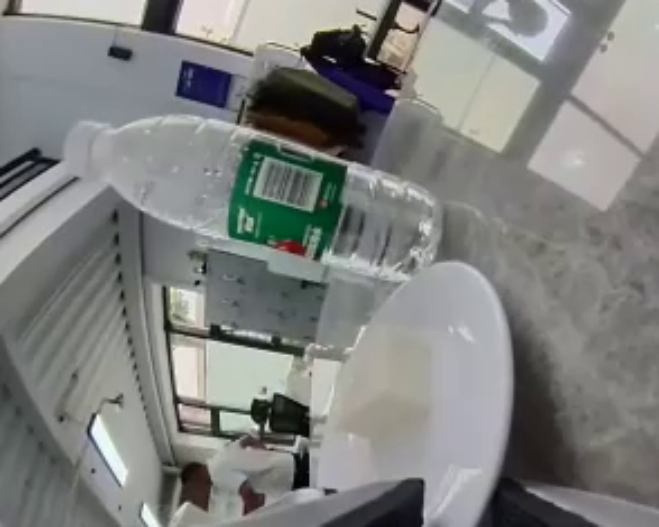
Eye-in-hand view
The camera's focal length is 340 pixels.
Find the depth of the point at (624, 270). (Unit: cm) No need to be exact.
7cm

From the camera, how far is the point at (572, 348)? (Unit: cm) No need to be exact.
8cm

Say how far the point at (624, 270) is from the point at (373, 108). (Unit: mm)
2913mm

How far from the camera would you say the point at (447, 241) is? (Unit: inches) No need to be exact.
8in

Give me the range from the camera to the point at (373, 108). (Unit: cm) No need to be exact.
269cm

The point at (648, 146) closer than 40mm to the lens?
no

